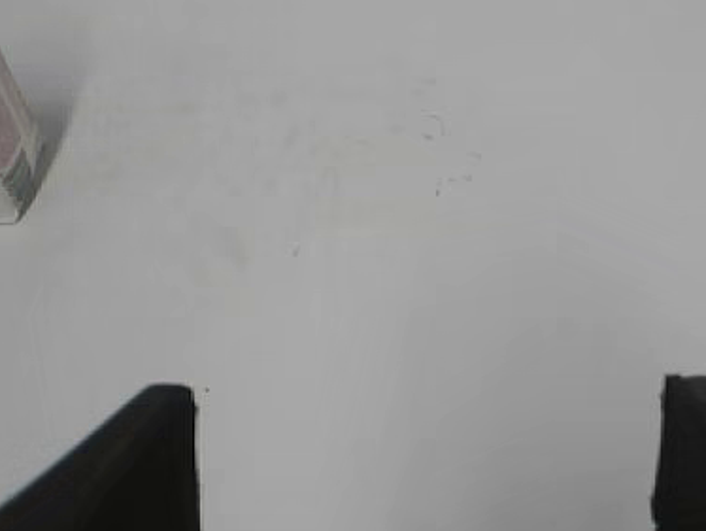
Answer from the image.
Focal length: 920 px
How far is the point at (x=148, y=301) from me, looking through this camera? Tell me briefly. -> 0.431 meters.
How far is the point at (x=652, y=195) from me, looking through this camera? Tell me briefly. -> 0.447 meters.
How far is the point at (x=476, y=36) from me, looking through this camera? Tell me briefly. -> 0.523 meters.
